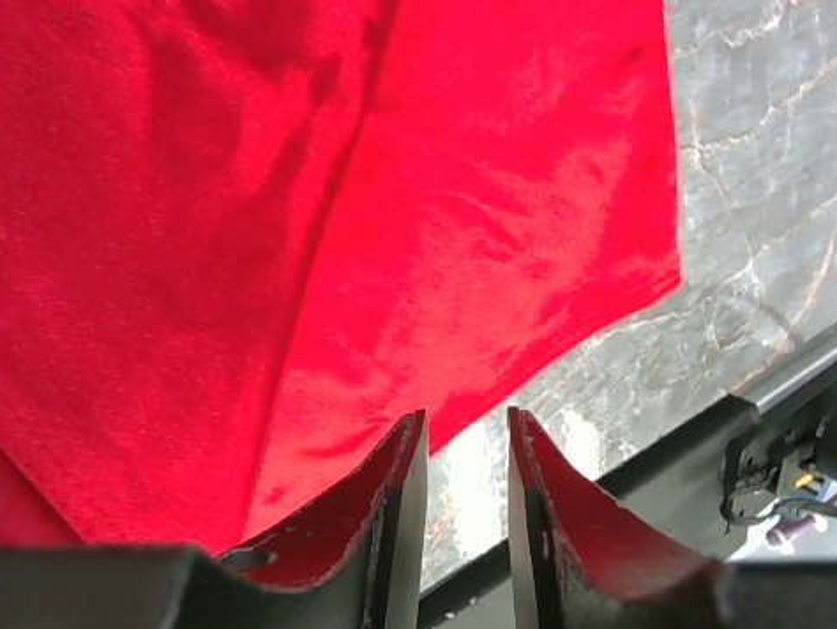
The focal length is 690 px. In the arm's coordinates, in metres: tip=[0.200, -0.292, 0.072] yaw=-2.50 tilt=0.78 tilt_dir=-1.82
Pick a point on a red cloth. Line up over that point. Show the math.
Red cloth: pixel (260, 184)
Spot straight below the gripper: (329, 335)
Offset right in the image ≈ -0.015 m
Offset up in the image ≈ 0.045 m
Image right, in the arm's axes = (cos(yaw), sin(yaw)) = (cos(-2.50), sin(-2.50)) = (-0.801, -0.598)
Image up, in the arm's axes = (-sin(yaw), cos(yaw)) = (0.598, -0.801)
Move = offset right * image right + offset up * image up = -0.015 * (-0.801, -0.598) + 0.045 * (0.598, -0.801) = (0.039, -0.027) m
Target = tip + move = (0.200, -0.292) + (0.039, -0.027) = (0.239, -0.319) m
Length of the move = sqrt(0.039^2 + (-0.027)^2) = 0.047 m
Already lined up (within 0.02 m)? 0.047 >= 0.02, so no
